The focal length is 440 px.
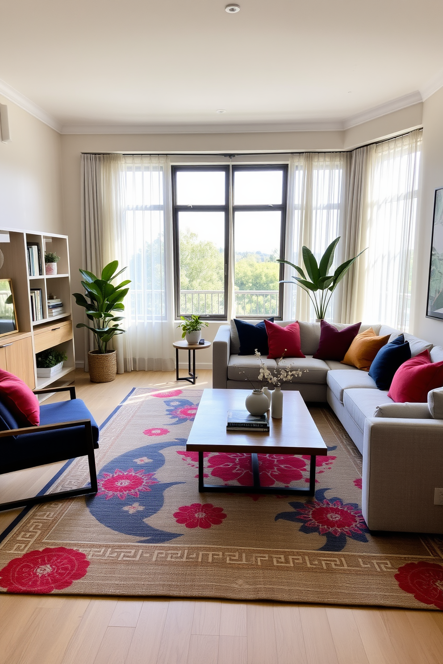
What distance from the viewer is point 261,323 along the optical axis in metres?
4.99

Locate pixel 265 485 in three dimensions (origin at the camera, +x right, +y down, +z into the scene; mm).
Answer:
(297, 1034, 2965)

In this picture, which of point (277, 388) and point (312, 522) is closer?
point (312, 522)

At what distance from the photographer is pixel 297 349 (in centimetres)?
478

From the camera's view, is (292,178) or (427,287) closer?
(427,287)

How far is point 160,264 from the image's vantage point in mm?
5891

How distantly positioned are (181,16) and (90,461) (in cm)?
301

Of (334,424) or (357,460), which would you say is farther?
(334,424)

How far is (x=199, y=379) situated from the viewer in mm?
5648

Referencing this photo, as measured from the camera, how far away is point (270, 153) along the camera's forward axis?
575 cm

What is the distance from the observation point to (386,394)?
3484 millimetres

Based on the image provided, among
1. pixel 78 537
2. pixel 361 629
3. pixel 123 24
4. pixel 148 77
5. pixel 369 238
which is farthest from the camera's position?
pixel 369 238

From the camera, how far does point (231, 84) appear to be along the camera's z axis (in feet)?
13.8

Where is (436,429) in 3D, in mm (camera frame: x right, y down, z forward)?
(1124, 511, 2303)

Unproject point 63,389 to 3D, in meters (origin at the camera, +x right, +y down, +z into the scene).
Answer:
(-1.22, 0.44, 3.38)

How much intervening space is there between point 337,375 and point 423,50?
2764 millimetres

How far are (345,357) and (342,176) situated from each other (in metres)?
2.55

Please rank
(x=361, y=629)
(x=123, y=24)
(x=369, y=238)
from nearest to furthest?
(x=361, y=629), (x=123, y=24), (x=369, y=238)

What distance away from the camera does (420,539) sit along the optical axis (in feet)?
7.86

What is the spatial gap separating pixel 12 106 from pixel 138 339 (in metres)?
3.02

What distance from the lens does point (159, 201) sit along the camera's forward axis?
19.1ft

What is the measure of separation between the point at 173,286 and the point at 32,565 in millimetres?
4314

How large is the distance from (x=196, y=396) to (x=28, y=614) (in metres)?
3.10
